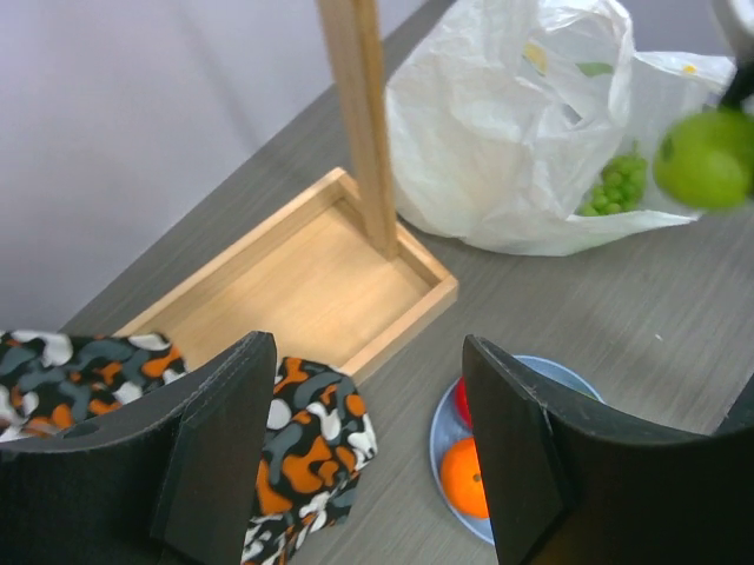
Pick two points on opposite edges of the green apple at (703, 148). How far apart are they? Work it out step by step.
Actual span ≈ 7.1 cm
Opposite edges: (703, 112), (703, 208)
Span in the image = 208 − 112 = 96 px
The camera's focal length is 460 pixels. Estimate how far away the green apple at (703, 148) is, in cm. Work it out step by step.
Depth = focal length × actual span ÷ span in the image = 460 × 7.1 ÷ 96 = 34.0 cm
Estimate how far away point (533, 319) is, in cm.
56.6
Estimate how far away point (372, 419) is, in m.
0.541
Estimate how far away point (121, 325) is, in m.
0.629
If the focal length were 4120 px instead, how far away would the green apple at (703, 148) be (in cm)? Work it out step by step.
Depth = focal length × actual span ÷ span in the image = 4120 × 7.1 ÷ 96 = 304.7 cm
